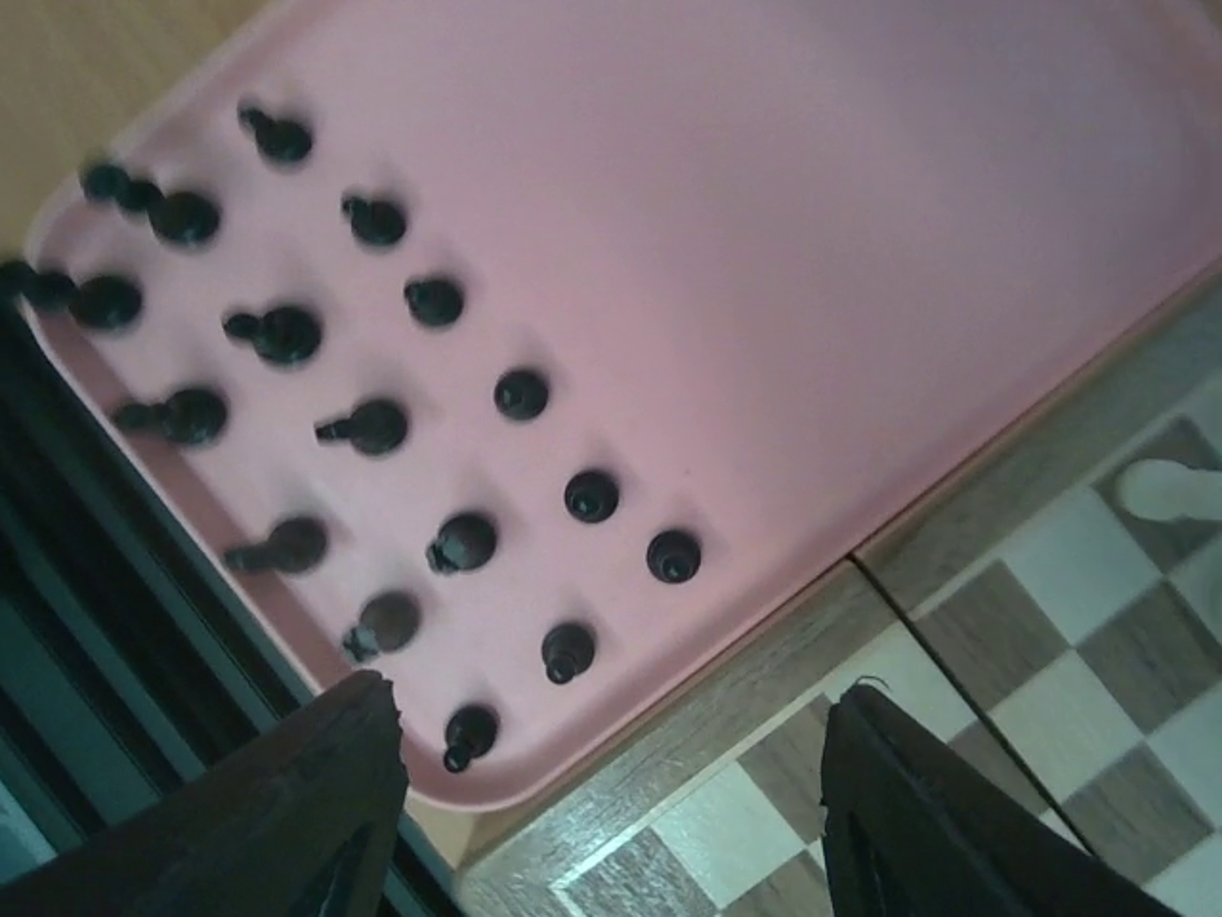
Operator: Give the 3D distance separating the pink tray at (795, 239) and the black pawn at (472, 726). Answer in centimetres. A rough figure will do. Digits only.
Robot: 17
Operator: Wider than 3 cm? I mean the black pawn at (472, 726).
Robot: No
